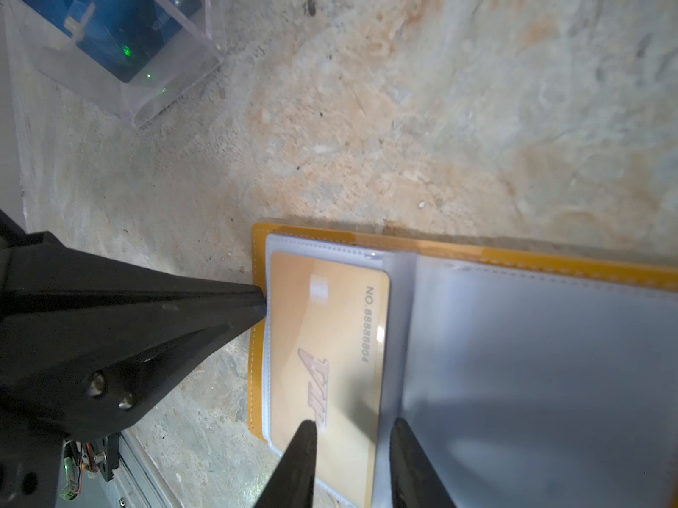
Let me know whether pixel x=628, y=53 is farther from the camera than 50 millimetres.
yep
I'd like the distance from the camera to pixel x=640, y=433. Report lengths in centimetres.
I'd say 6.1 centimetres.
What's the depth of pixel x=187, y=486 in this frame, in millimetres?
Close to 216 millimetres.
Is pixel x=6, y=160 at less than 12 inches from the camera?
nope
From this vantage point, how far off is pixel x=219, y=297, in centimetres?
It's roughly 11.7 centimetres from the lens.
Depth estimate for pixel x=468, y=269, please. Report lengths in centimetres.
Roughly 8.2 centimetres.
